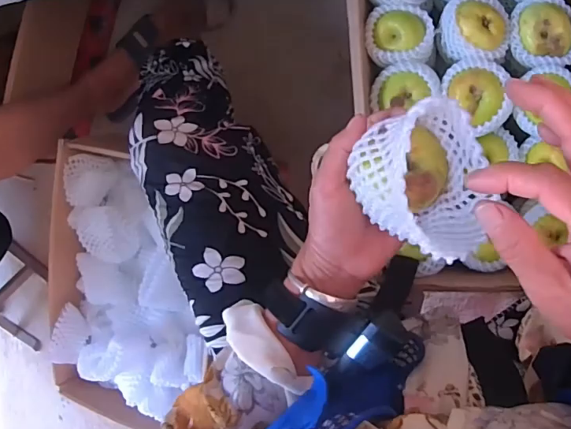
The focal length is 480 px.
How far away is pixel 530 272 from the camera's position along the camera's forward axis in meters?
0.207

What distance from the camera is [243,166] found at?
0.509 metres

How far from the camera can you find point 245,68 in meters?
0.848

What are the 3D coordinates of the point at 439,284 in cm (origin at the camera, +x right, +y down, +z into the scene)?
(16.6, 7.6, 50.1)

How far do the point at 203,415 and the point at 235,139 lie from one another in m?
0.295

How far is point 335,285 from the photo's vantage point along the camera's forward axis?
12.89 inches

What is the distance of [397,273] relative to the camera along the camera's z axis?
19.82 inches

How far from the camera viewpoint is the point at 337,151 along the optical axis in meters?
0.313

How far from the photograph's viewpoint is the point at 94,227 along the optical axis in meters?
0.625

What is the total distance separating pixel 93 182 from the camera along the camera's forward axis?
25.81 inches

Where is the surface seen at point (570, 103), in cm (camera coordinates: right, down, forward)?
(14.2, -5.8, 20.9)

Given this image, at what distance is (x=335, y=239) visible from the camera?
0.320 metres

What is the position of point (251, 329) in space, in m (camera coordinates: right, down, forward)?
(-0.025, 0.080, 0.332)
